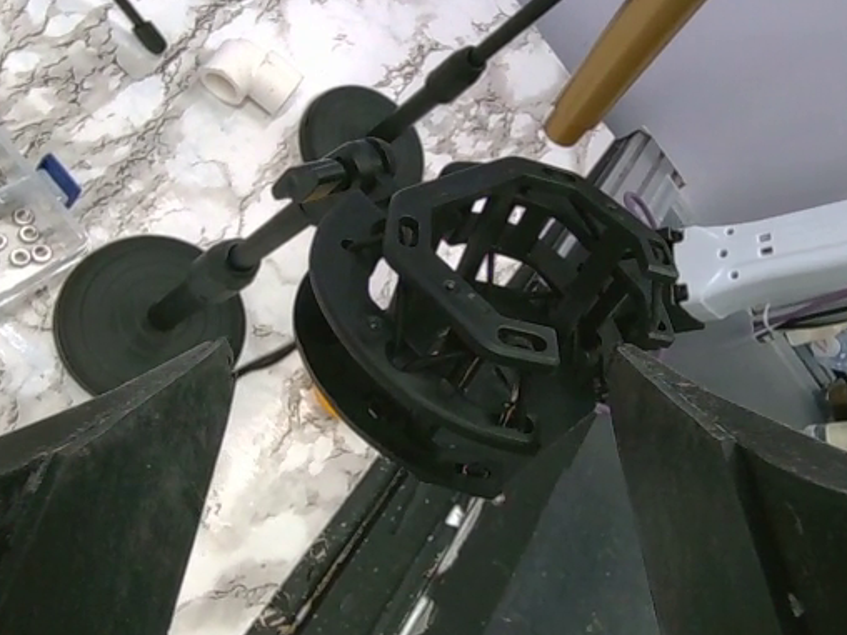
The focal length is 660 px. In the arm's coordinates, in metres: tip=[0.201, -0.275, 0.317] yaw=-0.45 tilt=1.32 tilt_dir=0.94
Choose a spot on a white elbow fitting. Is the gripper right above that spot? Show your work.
White elbow fitting: pixel (244, 70)
Spot straight below the gripper: (399, 367)
Offset right in the picture ≈ 0.020 m, after correcting for the viewing angle (in raw pixels, the point is left of the landing spot)
Offset up in the picture ≈ 0.265 m
Picture right, in the arm's axes = (cos(yaw), sin(yaw)) = (cos(-0.45), sin(-0.45)) = (0.900, -0.435)
Picture up, in the arm's axes = (-sin(yaw), cos(yaw)) = (0.435, 0.900)
Move = offset right × picture right + offset up × picture up = 0.020 × (0.900, -0.435) + 0.265 × (0.435, 0.900) = (0.133, 0.230) m
Goal = tip + move = (0.201, -0.275) + (0.133, 0.230) = (0.334, -0.045) m
Distance to move = √(0.133² + 0.230²) = 0.266 m
Lined up (within 0.02 m)? 0.266 ≥ 0.02, so no
